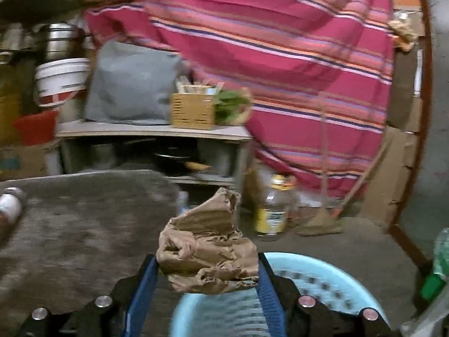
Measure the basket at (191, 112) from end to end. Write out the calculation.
Real size ≈ 15.9 cm
Opposite edges: (170, 110), (214, 112)
Size in pixels = √((214 - 170)² + (112 - 110)²) = 44 px
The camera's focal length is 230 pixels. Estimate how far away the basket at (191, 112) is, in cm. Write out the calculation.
Distance from the camera = focal length × real size / size in pixels = 230 × 15.9 / 44 = 83.1 cm
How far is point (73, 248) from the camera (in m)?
0.289
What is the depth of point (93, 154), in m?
0.920
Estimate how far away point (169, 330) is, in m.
0.195
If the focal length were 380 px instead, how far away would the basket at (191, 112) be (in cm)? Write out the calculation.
Distance from the camera = focal length × real size / size in pixels = 380 × 15.9 / 44 = 137.3 cm
